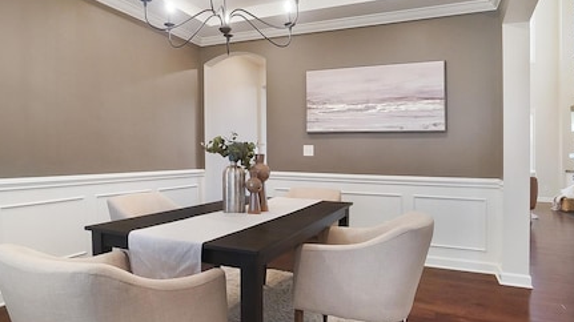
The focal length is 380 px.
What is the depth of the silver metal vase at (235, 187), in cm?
243.8
